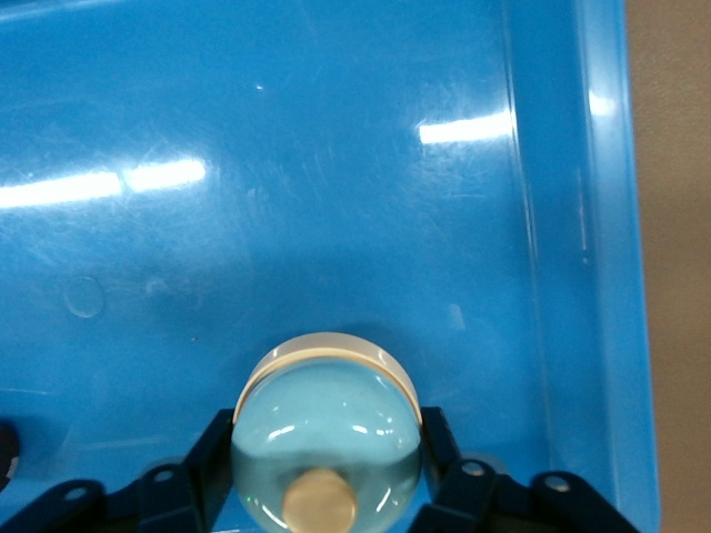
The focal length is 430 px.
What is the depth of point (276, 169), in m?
0.158
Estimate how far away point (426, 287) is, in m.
0.161
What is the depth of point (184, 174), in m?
0.160
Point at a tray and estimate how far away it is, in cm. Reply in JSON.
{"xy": [333, 144], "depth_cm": 15.5}
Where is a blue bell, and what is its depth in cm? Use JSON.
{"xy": [328, 428], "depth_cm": 11.5}
